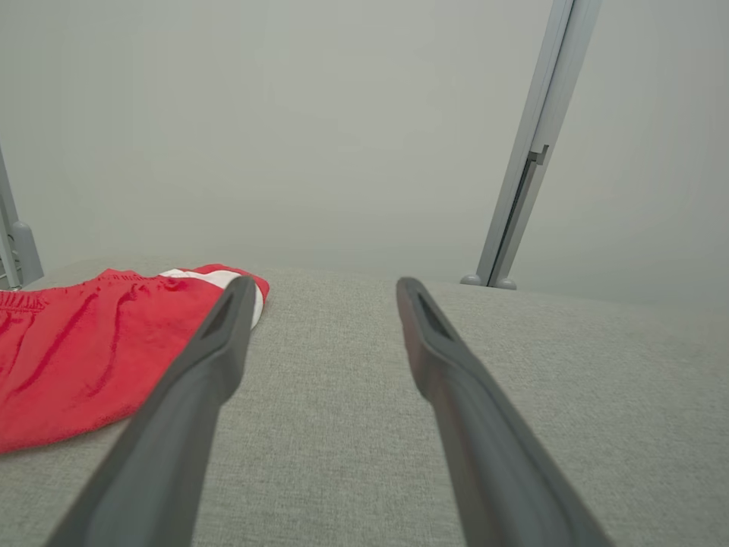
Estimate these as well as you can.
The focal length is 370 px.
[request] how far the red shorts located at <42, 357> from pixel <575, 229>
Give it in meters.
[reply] They're about 0.792 metres apart.
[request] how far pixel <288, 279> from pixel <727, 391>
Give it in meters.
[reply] They're about 0.413 metres apart.
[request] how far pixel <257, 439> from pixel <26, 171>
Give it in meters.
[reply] They're about 0.824 metres apart.
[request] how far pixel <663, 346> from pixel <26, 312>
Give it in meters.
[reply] They're about 0.562 metres apart.
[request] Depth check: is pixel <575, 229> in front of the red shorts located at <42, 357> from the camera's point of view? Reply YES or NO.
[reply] NO
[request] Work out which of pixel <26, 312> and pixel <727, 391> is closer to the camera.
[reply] That's pixel <26, 312>.
